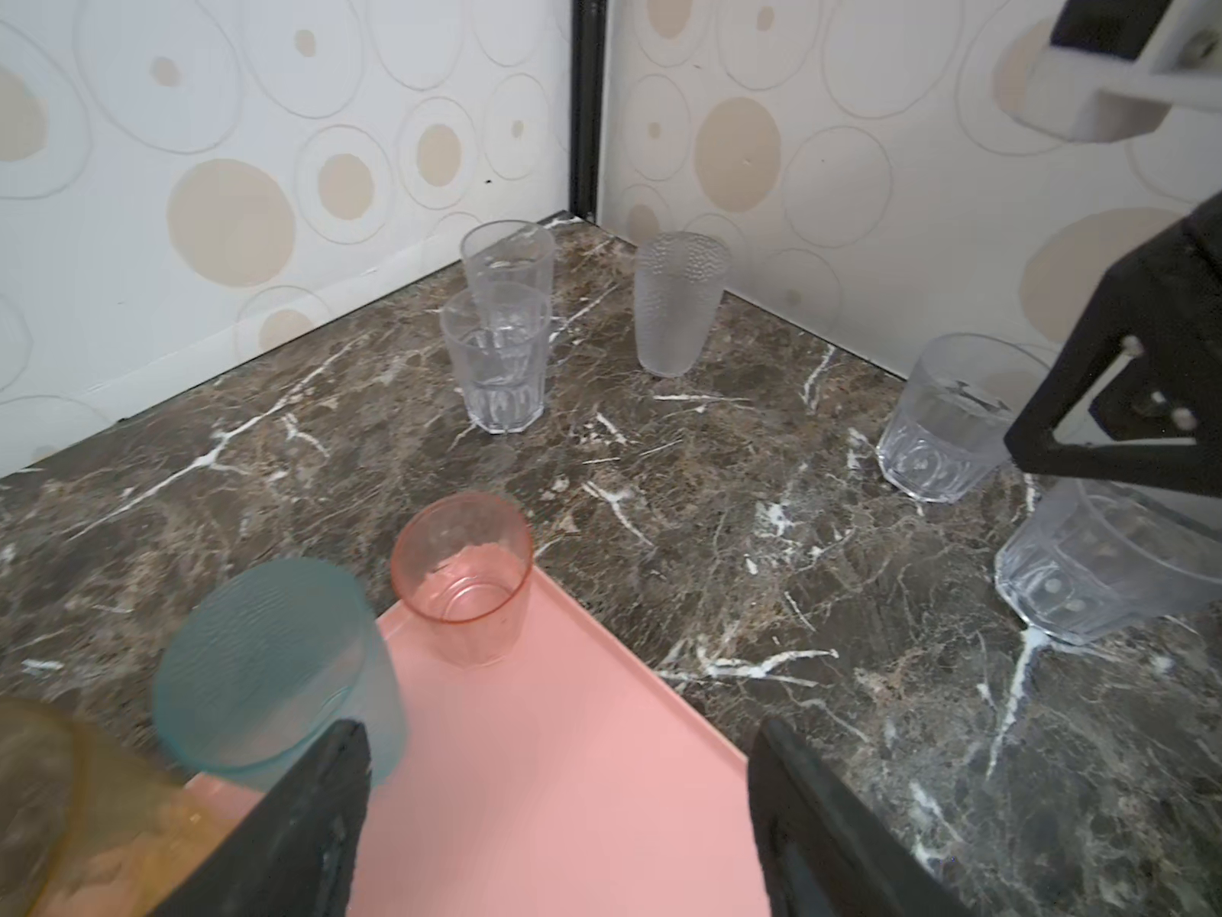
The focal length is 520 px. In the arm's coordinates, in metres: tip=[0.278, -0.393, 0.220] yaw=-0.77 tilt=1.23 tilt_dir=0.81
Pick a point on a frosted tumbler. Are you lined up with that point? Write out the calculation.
Frosted tumbler: at (681, 303)
Spot straight below the gripper: (553, 895)
Gap right in the picture ≈ 0.106 m
Gap up in the picture ≈ 0.342 m
Picture right, in the arm's axes = (cos(yaw), sin(yaw)) = (cos(-0.77), sin(-0.77)) = (0.718, -0.696)
Picture up, in the arm's axes = (-sin(yaw), cos(yaw)) = (0.696, 0.718)
Move = gap right · picture right + gap up · picture up = 0.106 · (0.718, -0.696) + 0.342 · (0.696, 0.718) = (0.314, 0.172) m
New position = tip + move = (0.278, -0.393) + (0.314, 0.172) = (0.592, -0.221) m
Length of the move = √(0.314² + 0.172²) = 0.358 m
Lined up (within 0.02 m)? 0.358 ≥ 0.02, so no
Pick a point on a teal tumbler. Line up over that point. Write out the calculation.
Teal tumbler: at (280, 674)
Spot straight below the gripper: (553, 895)
Gap right in the picture ≈ -0.104 m
Gap up in the picture ≈ 0.053 m
Picture right, in the arm's axes = (cos(yaw), sin(yaw)) = (cos(-0.77), sin(-0.77)) = (0.718, -0.696)
Picture up, in the arm's axes = (-sin(yaw), cos(yaw)) = (0.696, 0.718)
Move = gap right · picture right + gap up · picture up = -0.104 · (0.718, -0.696) + 0.053 · (0.696, 0.718) = (-0.038, 0.110) m
New position = tip + move = (0.278, -0.393) + (-0.038, 0.110) = (0.240, -0.283) m
Length of the move = √((-0.038)² + 0.110²) = 0.116 m
Already lined up (within 0.02 m)? 0.116 ≥ 0.02, so no
